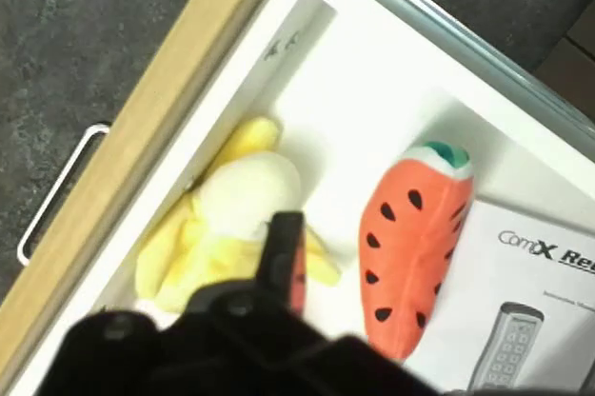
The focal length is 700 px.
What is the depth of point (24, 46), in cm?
120.5
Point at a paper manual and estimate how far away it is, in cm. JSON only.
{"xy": [557, 312], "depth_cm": 41.5}
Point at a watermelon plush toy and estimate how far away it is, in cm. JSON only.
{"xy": [413, 214], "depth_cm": 35.7}
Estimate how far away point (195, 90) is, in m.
0.302
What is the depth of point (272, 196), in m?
0.374
